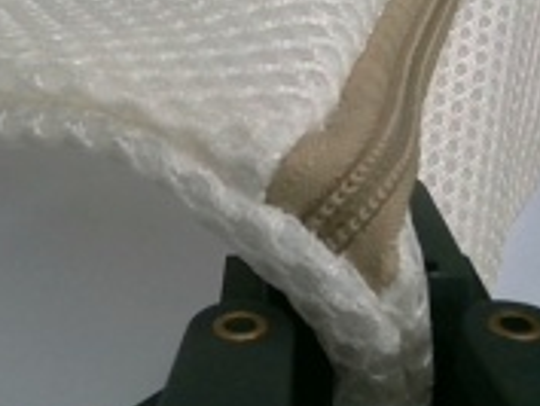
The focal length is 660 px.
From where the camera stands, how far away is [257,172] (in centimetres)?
7.5

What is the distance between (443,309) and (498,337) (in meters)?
0.011

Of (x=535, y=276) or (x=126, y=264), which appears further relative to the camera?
(x=535, y=276)

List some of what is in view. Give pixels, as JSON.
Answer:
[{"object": "tan zipper", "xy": [419, 47]}]

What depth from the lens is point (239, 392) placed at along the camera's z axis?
0.062 m

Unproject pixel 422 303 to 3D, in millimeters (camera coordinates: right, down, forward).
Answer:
(18, 12, 78)

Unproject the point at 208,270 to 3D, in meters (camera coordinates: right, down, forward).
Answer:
(-0.012, 0.013, 0.134)

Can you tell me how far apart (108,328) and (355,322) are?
68 millimetres

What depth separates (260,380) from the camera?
63mm

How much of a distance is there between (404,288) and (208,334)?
2.4 centimetres

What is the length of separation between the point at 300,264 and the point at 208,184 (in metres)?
0.013

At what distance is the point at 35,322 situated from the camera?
0.124 m

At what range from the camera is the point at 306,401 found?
76 mm

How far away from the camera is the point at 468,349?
6.7 cm

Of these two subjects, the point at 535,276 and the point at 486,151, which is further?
the point at 535,276

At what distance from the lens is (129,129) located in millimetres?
75

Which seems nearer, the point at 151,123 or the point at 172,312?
the point at 151,123

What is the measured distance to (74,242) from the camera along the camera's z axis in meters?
0.134
